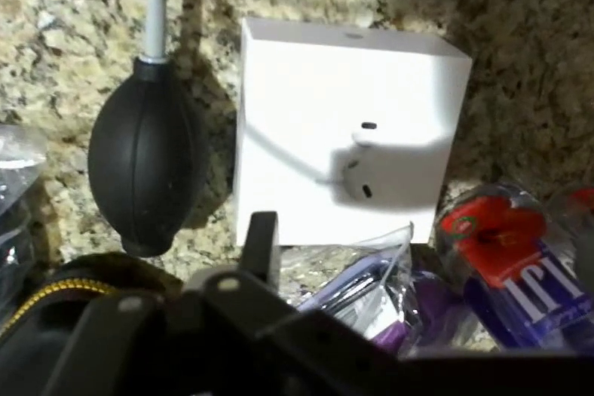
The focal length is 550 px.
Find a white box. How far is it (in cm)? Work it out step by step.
Location: (341, 124)
Edge pixels: (236, 130), (453, 140)
Size in the image = sqrt((453 - 236)^2 + (140 - 130)^2) = 217 px
Real size: about 10.3 cm
Depth = focal length * real size / size in the image = 550 * 10.3 / 217 = 26.1 cm
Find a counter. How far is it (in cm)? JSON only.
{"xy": [560, 3], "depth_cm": 29.8}
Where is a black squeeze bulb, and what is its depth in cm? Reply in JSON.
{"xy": [145, 155], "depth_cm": 23.8}
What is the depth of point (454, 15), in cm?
28.8
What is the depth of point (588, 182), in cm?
36.0
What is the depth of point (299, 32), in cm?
24.9
